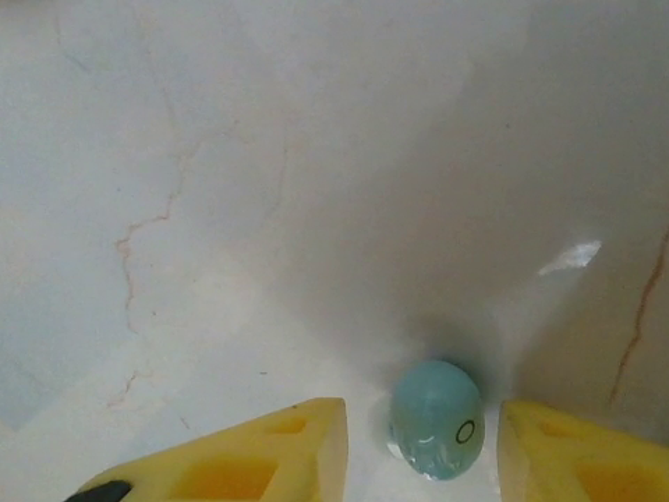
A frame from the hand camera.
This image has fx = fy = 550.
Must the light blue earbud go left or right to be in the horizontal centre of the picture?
left
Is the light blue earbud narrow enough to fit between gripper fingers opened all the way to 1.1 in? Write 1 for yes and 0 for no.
1
